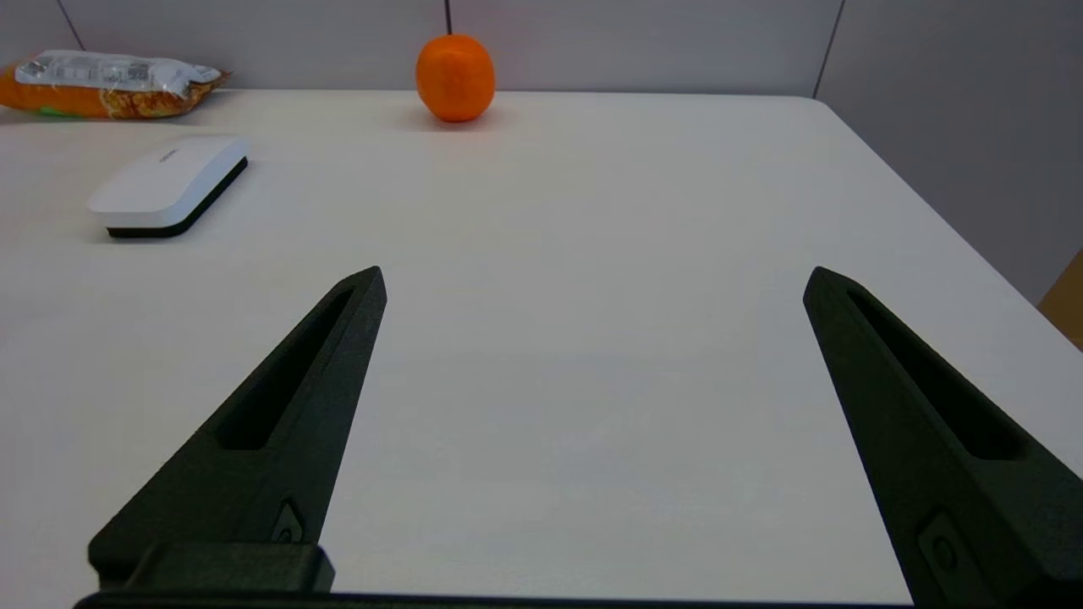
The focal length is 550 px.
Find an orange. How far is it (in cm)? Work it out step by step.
Position in the image: (457, 74)
Opposite edges: (455, 35), (455, 121)
Size in pixels = 121 - 35 = 86 px
Actual size ≈ 8.2 cm
Distance = focal length · actual size / size in pixels = 550 · 8.2 / 86 = 52.4 cm
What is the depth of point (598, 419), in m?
0.272
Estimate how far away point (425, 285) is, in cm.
35.1
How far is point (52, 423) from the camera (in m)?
0.274
